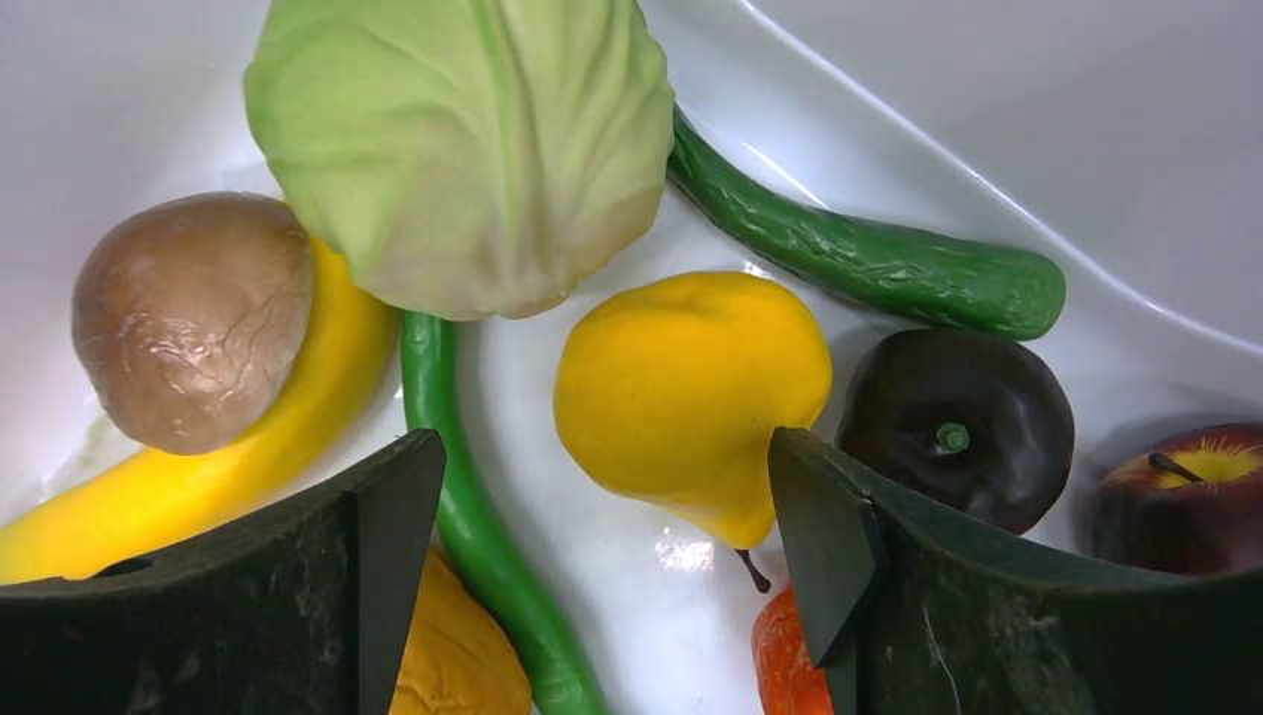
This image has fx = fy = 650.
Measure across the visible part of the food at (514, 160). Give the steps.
Real span ≈ 9.0 cm
Endpoints: (267, 160), (666, 160)
Span in pixels = 666 - 267 = 399 px
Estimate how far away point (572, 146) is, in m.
0.135
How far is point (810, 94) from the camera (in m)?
0.191
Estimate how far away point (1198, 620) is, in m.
0.043
